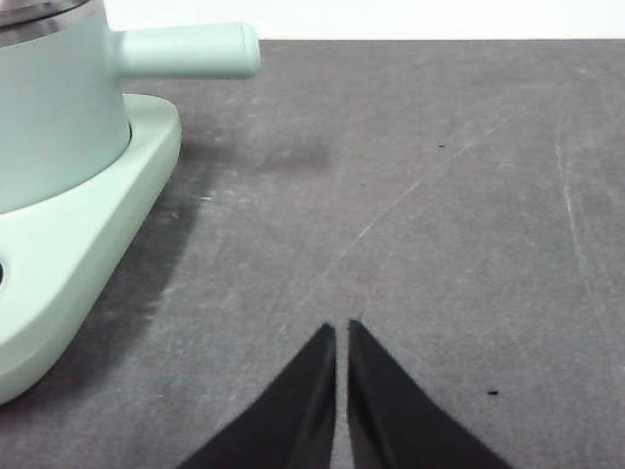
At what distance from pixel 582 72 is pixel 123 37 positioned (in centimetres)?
48.7

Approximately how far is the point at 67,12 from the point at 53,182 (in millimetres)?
85

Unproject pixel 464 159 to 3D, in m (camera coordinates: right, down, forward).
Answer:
(0.121, -0.060, 0.424)

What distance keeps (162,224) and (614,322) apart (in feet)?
0.905

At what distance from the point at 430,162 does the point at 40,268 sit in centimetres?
28.6

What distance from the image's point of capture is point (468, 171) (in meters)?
0.410

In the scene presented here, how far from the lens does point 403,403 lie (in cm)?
8.6

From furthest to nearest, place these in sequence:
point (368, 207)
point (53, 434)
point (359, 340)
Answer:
point (368, 207), point (53, 434), point (359, 340)

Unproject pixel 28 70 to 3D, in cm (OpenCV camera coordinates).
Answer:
(-13.1, -7.6, 25.6)

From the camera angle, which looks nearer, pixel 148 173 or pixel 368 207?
pixel 148 173

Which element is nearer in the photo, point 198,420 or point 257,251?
point 198,420

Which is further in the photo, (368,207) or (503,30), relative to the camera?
(503,30)

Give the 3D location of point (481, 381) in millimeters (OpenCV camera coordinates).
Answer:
(79, 69, 254)

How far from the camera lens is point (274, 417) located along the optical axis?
8.3 cm

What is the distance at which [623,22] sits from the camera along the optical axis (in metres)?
0.648

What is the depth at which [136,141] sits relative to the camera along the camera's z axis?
34.0cm

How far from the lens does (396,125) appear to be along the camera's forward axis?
1.567 feet

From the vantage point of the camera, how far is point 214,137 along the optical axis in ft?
1.537

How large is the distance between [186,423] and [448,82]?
1.461ft

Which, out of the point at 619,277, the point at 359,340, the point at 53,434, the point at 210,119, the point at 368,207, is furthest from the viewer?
the point at 210,119

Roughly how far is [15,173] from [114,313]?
86 millimetres

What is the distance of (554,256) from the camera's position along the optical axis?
1.065ft

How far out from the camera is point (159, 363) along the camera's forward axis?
0.270 meters
